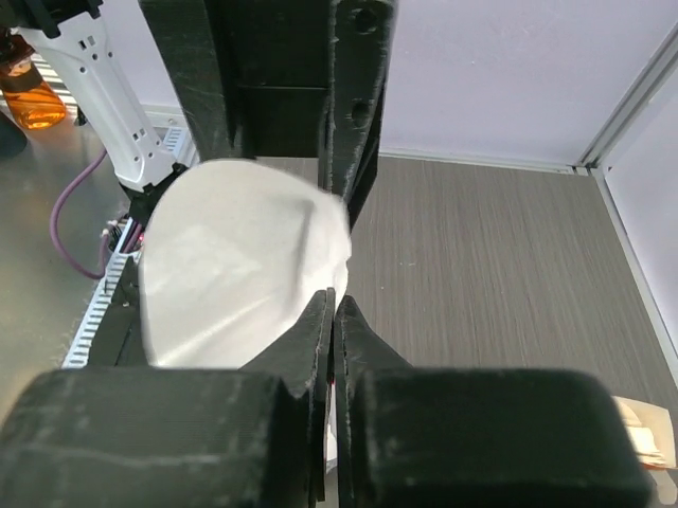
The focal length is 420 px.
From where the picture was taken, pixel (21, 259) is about 0.62 meters away.
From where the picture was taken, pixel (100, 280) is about 0.61 meters away.
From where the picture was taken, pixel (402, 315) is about 0.61 meters away.
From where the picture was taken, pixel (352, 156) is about 0.16 meters away.
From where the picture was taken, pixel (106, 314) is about 0.58 meters away.
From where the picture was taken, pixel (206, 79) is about 0.15 meters away.
